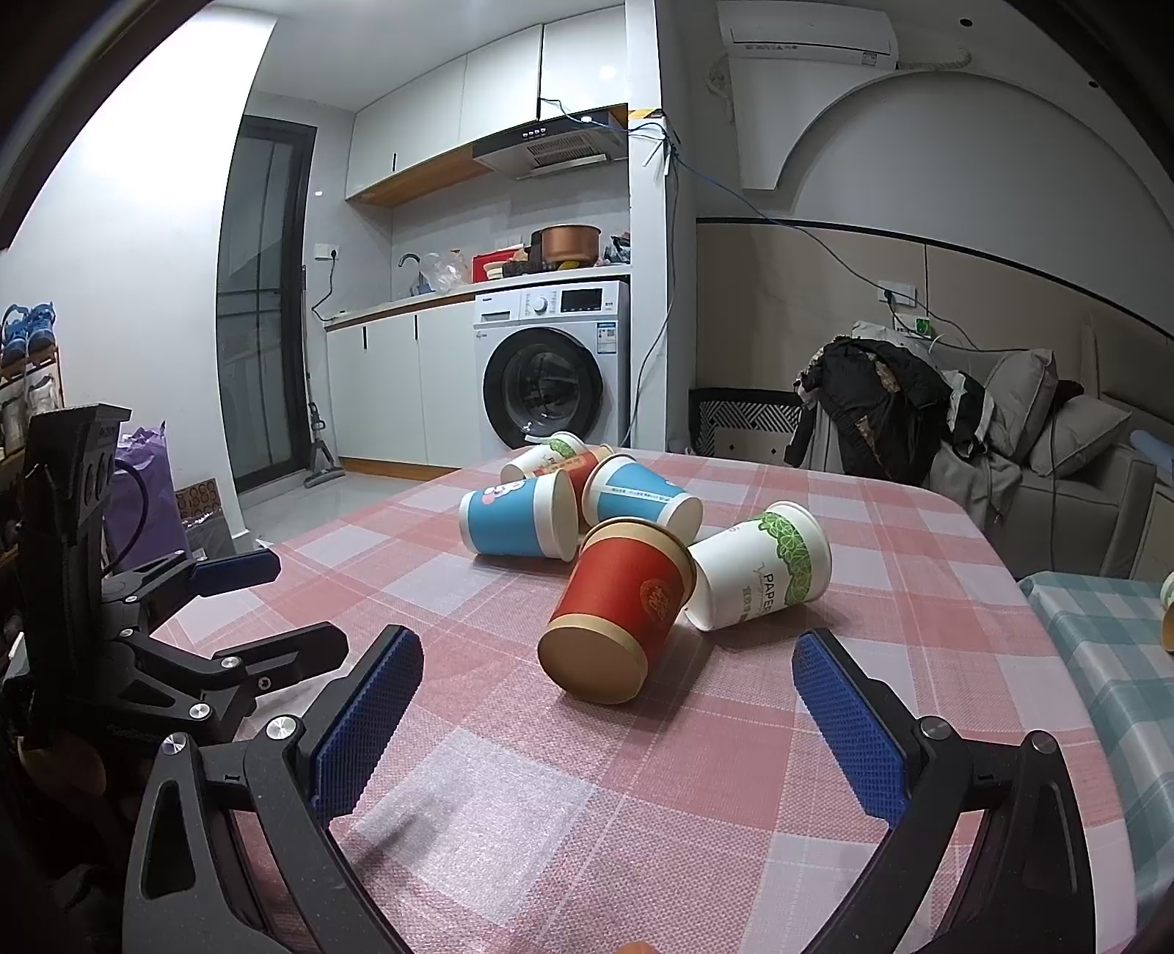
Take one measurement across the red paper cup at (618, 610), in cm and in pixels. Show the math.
Real size ≈ 10.4 cm
Opposite edges: (579, 698), (657, 524)
Apparent size = √((657 − 579)² + (698 − 524)²) = 191 px
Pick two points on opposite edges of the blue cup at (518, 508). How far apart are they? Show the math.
Real size ≈ 5.8 cm
Opposite edges: (518, 481), (518, 555)
Apparent size = 555 − 481 = 74 px
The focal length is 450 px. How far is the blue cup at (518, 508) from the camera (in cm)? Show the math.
Distance from the camera = focal length × real size / apparent size = 450 × 5.8 / 74 = 35.3 cm
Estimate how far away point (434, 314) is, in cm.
176.6
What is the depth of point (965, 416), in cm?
101.1
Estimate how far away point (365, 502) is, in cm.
187.3
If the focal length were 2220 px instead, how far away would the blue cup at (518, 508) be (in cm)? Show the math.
Distance from the camera = focal length × real size / apparent size = 2220 × 5.8 / 74 = 174.0 cm
